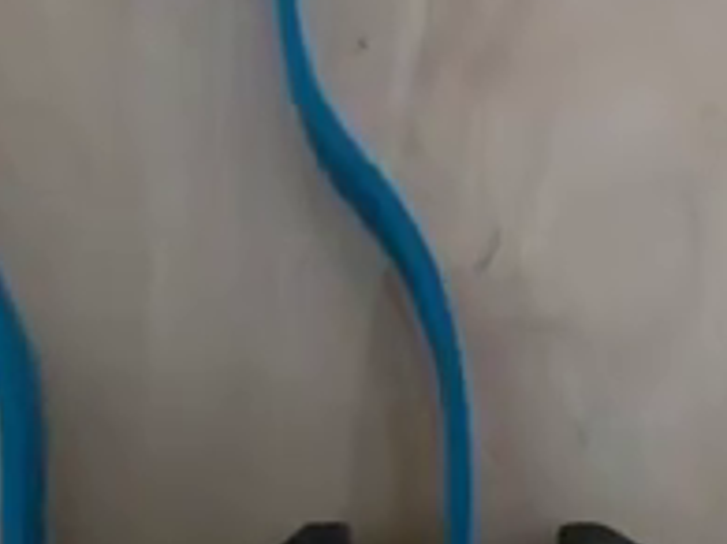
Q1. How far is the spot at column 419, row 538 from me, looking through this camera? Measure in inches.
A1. 3.9 inches

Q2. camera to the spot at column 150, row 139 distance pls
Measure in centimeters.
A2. 10.7 centimeters

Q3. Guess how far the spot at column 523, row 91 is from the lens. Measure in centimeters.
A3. 10.9 centimeters

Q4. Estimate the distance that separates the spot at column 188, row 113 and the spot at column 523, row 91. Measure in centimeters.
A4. 3.0 centimeters

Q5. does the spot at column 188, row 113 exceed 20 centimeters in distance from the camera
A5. no

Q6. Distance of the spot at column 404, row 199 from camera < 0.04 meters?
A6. no

